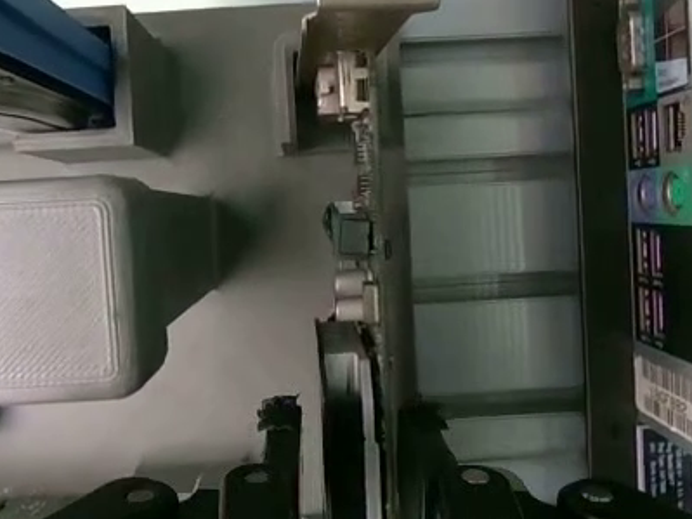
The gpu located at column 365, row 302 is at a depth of 0.150 m.
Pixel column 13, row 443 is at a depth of 0.224 m.
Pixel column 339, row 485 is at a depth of 0.147 m.
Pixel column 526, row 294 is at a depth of 0.233 m.
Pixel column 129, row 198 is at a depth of 0.087 m.
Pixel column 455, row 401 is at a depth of 0.236 m.
